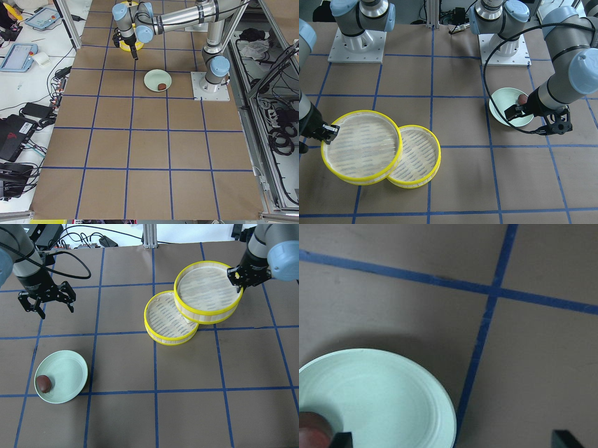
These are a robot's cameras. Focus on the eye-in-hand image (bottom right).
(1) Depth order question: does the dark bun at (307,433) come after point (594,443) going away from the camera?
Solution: no
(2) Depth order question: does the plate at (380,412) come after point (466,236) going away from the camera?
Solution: yes
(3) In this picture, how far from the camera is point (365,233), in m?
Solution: Along the camera's viewing axis, point (365,233) is 0.301 m out.
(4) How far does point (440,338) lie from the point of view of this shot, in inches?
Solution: Point (440,338) is at a depth of 13.9 in.
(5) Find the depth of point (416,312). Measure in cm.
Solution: From where the picture was taken, point (416,312) is about 33.7 cm away.
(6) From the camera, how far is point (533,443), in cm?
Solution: Along the camera's viewing axis, point (533,443) is 42.0 cm out.
